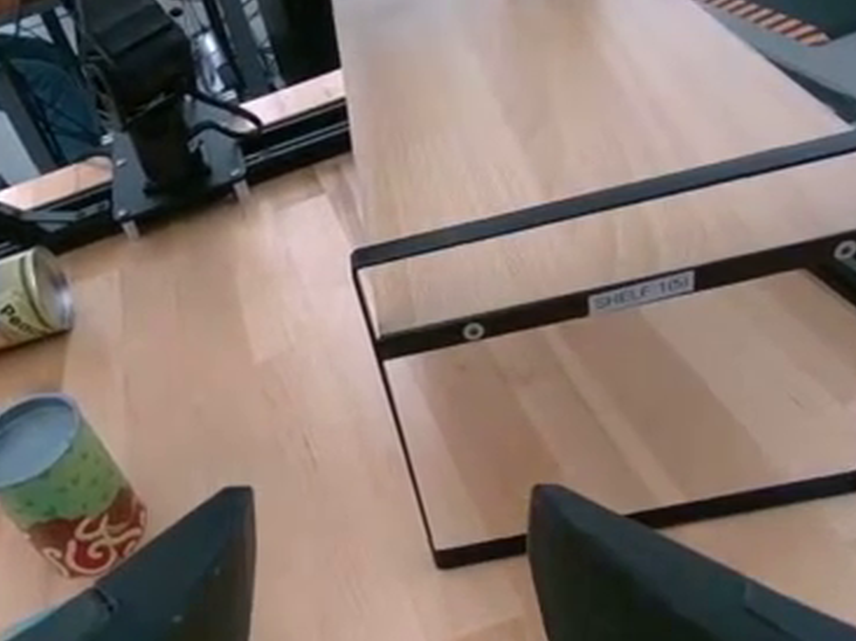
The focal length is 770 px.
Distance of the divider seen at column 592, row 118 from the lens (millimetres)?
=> 343 mm
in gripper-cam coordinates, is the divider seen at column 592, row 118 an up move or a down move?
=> up
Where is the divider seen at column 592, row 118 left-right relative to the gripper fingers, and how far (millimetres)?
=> right: 107 mm
